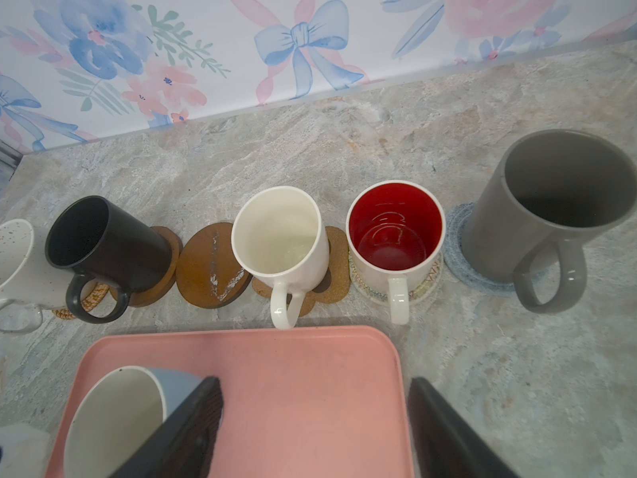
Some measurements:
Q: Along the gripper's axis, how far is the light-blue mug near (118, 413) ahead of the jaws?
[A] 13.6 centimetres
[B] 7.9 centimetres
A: B
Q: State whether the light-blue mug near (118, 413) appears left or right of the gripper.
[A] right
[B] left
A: B
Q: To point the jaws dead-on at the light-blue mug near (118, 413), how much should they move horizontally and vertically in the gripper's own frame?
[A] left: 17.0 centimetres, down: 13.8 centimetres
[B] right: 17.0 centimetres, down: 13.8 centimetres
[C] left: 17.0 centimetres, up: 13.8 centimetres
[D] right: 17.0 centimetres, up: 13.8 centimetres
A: A
